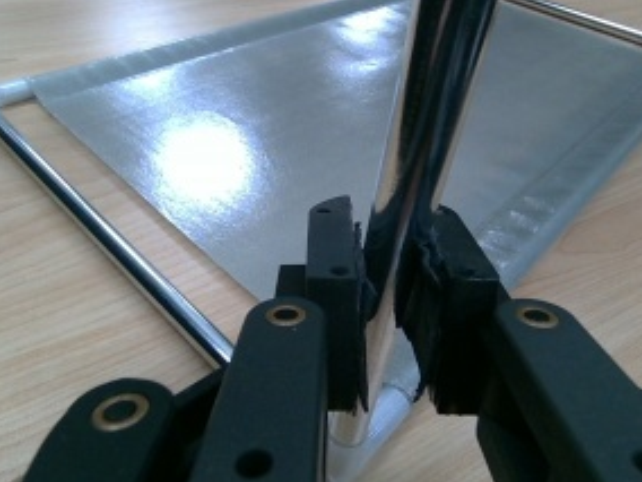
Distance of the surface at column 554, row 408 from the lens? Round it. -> 6 centimetres, roughly.
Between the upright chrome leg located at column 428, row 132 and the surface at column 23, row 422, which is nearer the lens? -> The upright chrome leg located at column 428, row 132, by the look of it.
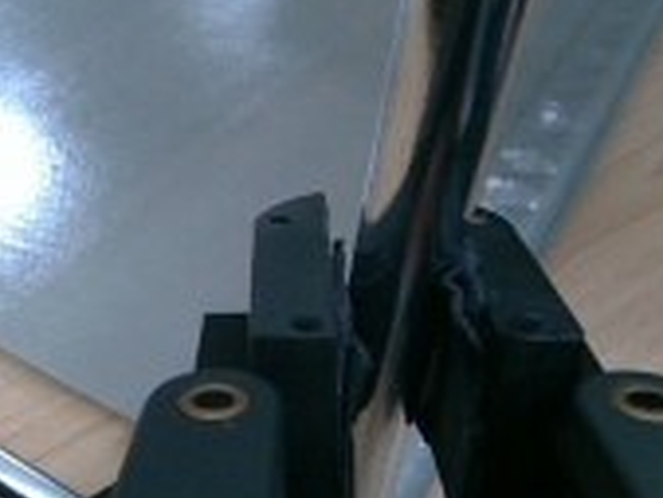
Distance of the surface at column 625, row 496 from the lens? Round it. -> 7 centimetres, roughly.
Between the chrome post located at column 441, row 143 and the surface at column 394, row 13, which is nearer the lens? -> The chrome post located at column 441, row 143, by the look of it.
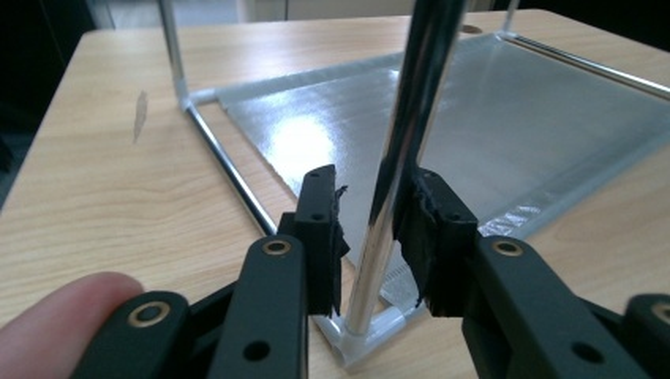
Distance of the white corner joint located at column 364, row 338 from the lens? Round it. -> 14 centimetres, roughly.
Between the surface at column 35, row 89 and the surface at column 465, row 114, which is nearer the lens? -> The surface at column 465, row 114, by the look of it.
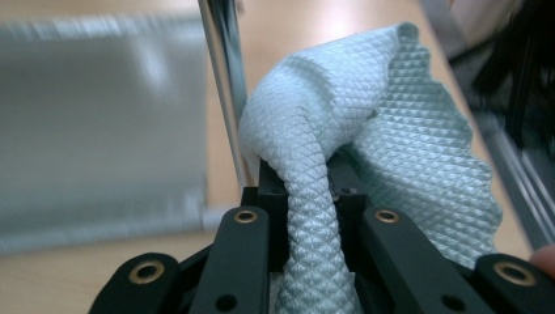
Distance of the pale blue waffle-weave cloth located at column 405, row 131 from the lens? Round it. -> 11 centimetres, roughly.
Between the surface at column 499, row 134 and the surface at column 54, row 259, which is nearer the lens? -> The surface at column 54, row 259, by the look of it.
